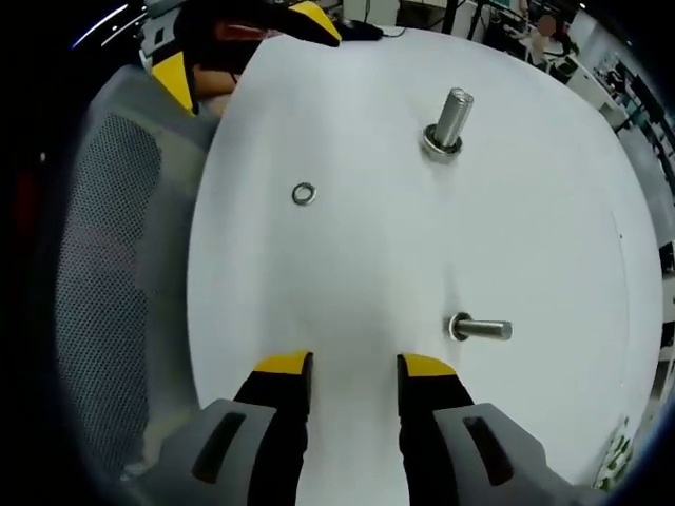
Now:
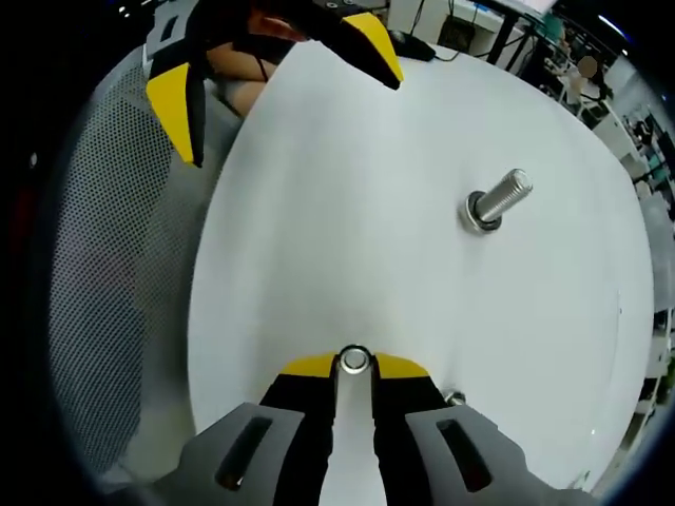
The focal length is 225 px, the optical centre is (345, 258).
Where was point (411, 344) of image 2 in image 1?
[402, 265]
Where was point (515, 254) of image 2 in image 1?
[488, 176]
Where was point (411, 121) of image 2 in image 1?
[368, 87]
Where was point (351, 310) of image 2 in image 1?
[337, 241]
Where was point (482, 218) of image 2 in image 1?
[443, 144]
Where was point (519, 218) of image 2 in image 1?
[485, 147]
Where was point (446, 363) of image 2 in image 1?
[444, 281]
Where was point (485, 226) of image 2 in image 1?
[448, 150]
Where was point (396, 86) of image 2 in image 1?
[335, 45]
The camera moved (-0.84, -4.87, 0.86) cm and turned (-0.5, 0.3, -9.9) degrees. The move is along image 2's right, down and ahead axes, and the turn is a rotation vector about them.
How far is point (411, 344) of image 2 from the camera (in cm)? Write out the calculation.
In image 1: (402, 265)
Lens distortion: too large to triangulate
Depth by eye ≈ 14.1 cm
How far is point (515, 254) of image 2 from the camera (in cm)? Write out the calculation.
In image 1: (488, 176)
Lens distortion: too large to triangulate
Depth by eye ≈ 15.5 cm
